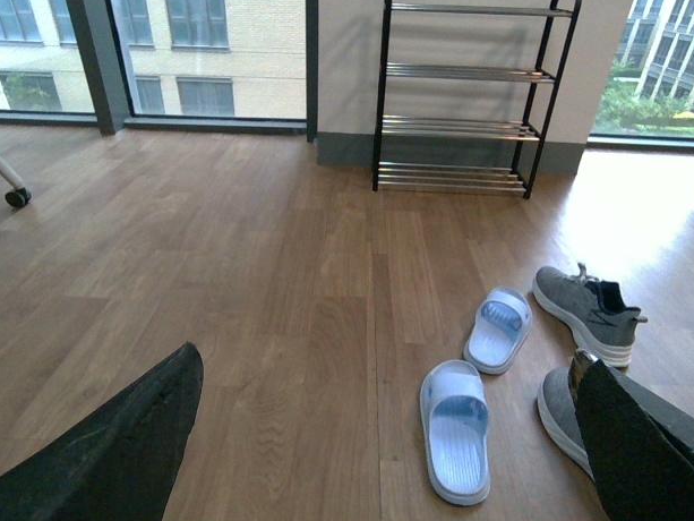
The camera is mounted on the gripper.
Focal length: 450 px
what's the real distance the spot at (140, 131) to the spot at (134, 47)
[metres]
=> approx 0.34 metres
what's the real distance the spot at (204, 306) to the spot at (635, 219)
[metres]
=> approx 1.19 metres
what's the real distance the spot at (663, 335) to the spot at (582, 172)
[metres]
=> approx 0.88 metres
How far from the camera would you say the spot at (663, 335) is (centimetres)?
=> That's 87 centimetres.
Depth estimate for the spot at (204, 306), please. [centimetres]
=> 91 centimetres or so.
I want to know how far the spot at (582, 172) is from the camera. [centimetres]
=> The spot at (582, 172) sits about 159 centimetres away.
